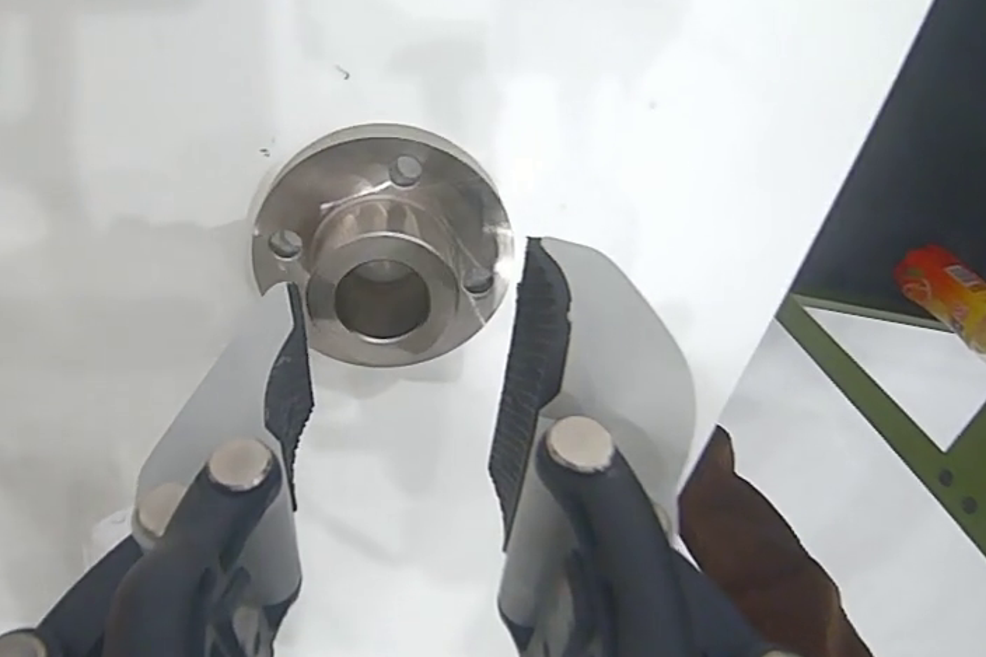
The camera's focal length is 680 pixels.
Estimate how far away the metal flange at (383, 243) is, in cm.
13.2
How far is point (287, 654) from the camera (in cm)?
23.6
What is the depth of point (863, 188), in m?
0.68
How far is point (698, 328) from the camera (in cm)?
16.2
